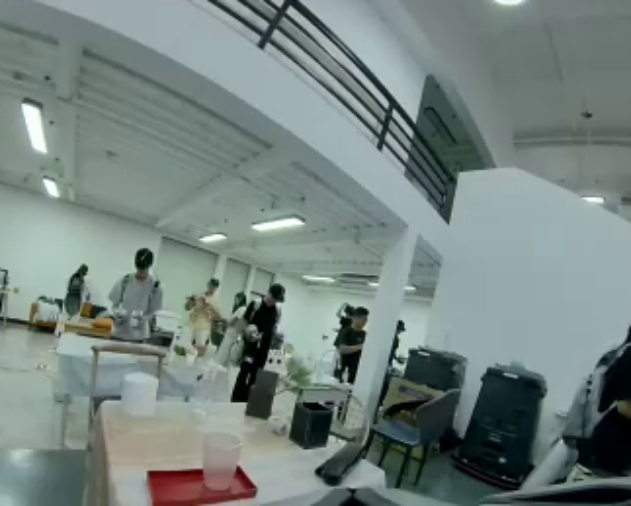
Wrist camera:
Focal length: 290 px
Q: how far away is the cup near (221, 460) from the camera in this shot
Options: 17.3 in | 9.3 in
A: 17.3 in
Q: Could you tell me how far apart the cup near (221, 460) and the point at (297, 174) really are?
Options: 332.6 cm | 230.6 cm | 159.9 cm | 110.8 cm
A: 332.6 cm
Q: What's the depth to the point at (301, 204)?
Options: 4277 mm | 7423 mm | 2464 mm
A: 4277 mm
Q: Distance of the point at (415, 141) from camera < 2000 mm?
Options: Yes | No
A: No
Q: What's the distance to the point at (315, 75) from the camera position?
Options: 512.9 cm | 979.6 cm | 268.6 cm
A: 268.6 cm
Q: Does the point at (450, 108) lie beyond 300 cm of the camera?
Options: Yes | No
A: Yes
